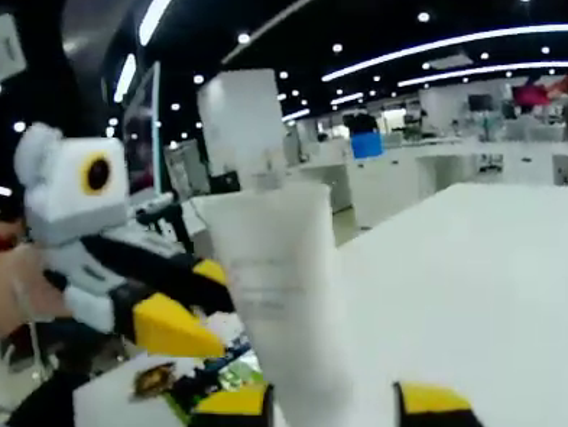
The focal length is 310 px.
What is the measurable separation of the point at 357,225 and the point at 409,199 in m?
0.765

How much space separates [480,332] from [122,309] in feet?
1.009

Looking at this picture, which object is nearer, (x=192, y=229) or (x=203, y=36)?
(x=192, y=229)

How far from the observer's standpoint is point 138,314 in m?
0.132

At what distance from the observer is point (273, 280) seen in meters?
0.110

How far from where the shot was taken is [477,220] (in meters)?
0.545

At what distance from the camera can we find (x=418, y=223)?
62.1 cm

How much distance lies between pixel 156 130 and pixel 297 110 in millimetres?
5170

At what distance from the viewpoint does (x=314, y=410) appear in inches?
4.90

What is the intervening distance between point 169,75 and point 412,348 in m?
4.802

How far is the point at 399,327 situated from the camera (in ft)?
0.967

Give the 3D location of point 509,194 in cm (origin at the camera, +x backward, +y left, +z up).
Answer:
(-66.5, -61.2, 7.1)

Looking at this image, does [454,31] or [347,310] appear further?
[454,31]

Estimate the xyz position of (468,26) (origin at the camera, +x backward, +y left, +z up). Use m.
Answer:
(-3.232, -2.525, 2.903)

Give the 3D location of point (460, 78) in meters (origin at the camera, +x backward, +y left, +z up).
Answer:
(-4.730, -3.243, 2.747)

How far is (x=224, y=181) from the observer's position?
4.496 meters

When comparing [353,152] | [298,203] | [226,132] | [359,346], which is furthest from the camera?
[226,132]

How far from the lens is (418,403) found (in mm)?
80

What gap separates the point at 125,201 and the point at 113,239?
0.031 m

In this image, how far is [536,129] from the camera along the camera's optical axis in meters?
2.289

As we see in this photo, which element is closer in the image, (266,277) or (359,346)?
(266,277)

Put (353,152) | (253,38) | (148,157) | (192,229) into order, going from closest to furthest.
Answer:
(148,157) → (192,229) → (353,152) → (253,38)

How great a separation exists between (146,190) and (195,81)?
459.2 cm
